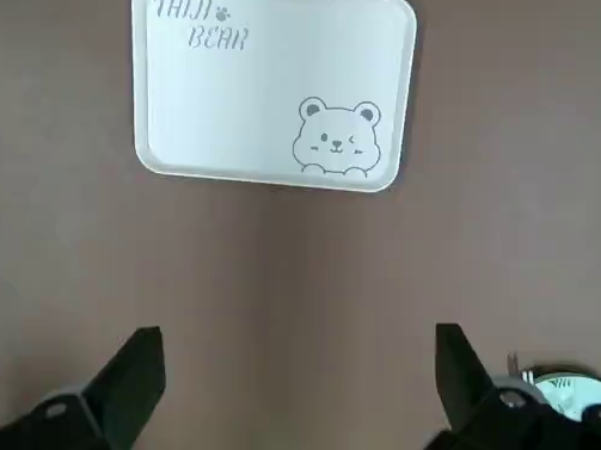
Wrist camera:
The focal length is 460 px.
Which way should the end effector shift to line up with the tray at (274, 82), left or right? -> left
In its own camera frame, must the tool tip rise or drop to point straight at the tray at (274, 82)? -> up
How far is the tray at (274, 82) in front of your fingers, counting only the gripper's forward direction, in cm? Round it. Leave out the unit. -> 38
